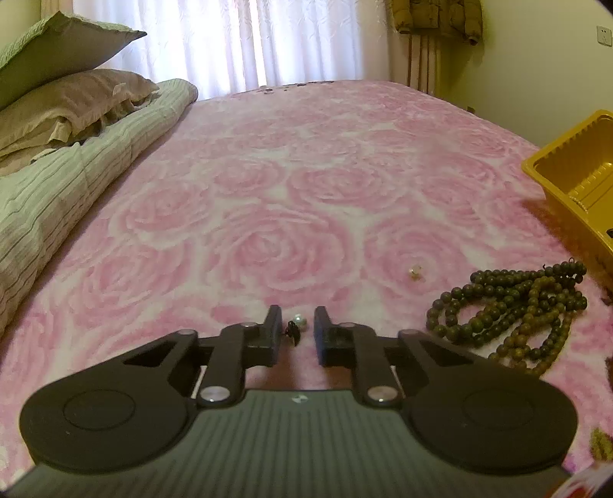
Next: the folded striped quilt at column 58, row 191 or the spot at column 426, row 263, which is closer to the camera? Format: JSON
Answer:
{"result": "spot at column 426, row 263"}
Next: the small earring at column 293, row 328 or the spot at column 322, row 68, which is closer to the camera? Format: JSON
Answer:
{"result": "small earring at column 293, row 328"}
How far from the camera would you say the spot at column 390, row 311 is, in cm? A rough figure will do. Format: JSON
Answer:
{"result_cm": 17}
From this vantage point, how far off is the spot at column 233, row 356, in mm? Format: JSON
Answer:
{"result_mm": 78}
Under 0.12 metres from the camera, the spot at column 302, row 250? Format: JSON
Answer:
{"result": false}
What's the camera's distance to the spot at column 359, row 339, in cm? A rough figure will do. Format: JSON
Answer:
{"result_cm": 9}
